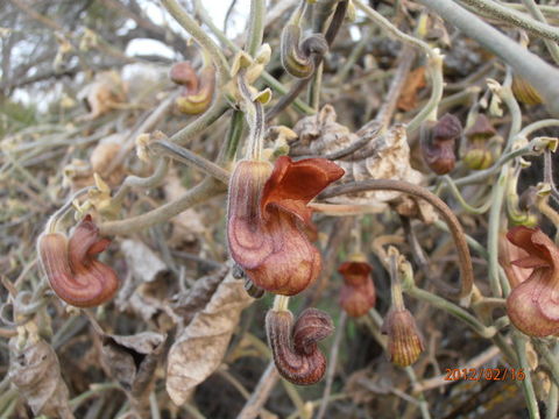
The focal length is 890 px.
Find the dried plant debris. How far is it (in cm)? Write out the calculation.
Location: (205, 339)
Opposite edges: (171, 398), (241, 279)
Span in pixels = √((241 − 171)² + (398 − 279)²) = 138 px
Real span ≈ 4.5 cm
Distance = focal length × real span ÷ span in pixels = 890 × 4.5 ÷ 138 = 29.0 cm
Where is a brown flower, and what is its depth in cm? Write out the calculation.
Location: (276, 220)
Opposite edges: (270, 291), (283, 156)
Span in pixels = √((283 − 270)² + (291 − 156)²) = 136 px
Real span ≈ 3.2 cm
Distance = focal length × real span ÷ span in pixels = 890 × 3.2 ÷ 136 = 20.9 cm
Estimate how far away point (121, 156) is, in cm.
35.8
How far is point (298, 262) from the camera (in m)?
0.206
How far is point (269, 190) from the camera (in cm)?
20.8
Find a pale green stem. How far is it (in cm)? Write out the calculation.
Location: (501, 187)
Opposite edges: (494, 295), (510, 73)
Span in pixels = √((510 − 494)² + (295 − 73)²) = 223 px
Real span ≈ 7.1 cm
Distance = focal length × real span ÷ span in pixels = 890 × 7.1 ÷ 223 = 28.3 cm
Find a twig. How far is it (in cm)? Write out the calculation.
Location: (431, 200)
Opposite edges: (367, 179), (473, 274)
Span in pixels = √((473 − 367)² + (274 − 179)²) = 142 px
Real span ≈ 4.0 cm
Distance = focal length × real span ÷ span in pixels = 890 × 4.0 ÷ 142 = 25.1 cm
